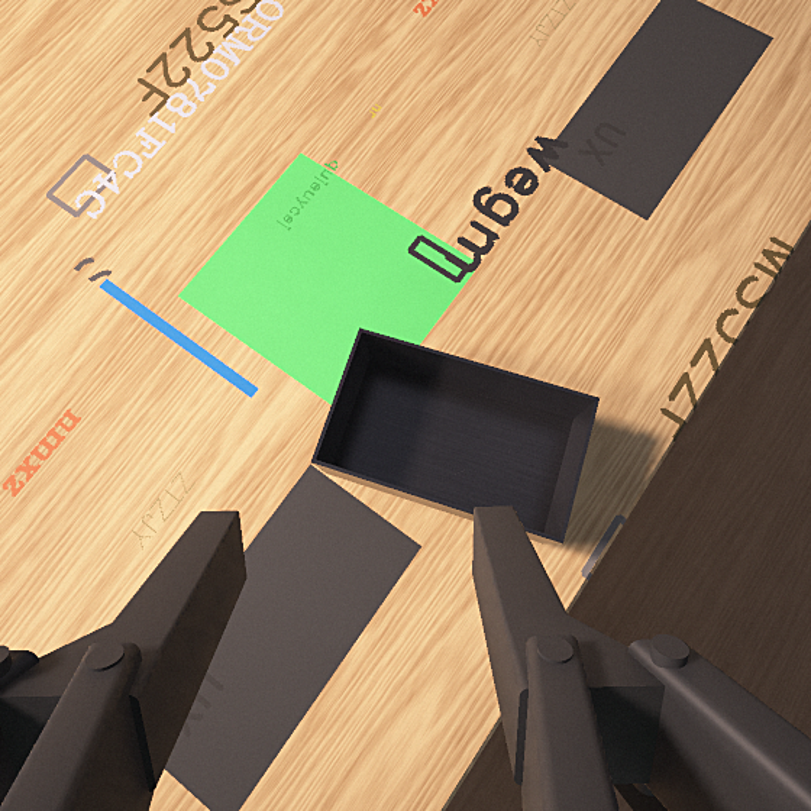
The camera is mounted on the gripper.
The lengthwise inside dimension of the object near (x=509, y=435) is 10.6 cm.
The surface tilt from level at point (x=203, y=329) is 0°.
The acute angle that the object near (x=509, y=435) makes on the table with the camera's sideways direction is 18°.
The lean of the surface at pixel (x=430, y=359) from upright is 1°.
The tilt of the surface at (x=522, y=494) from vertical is 90°.
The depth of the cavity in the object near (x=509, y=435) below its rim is 3.8 cm.
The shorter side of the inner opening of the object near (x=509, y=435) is 6.0 cm.
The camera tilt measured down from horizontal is 76°.
